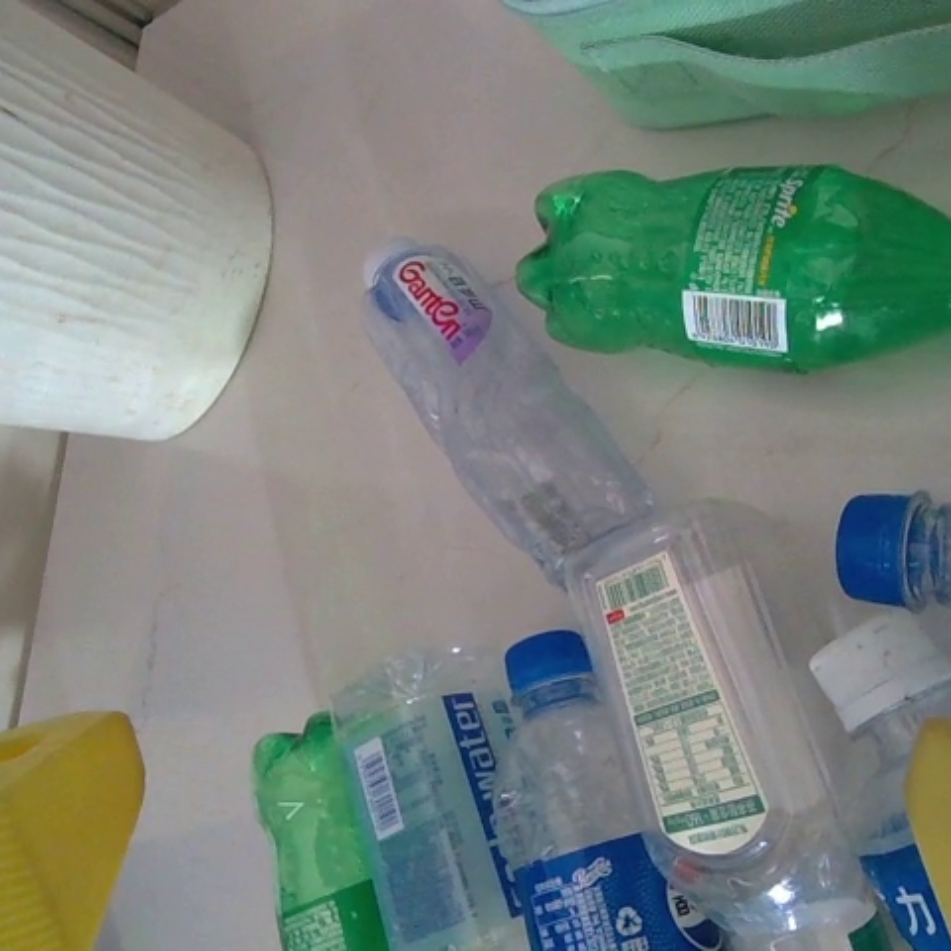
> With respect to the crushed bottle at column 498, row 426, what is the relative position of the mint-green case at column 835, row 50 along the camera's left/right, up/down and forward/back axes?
right: 0.090 m, up: 0.096 m, back: 0.070 m
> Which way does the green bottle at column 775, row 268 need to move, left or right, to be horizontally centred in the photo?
left
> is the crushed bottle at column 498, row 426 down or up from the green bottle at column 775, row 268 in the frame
down
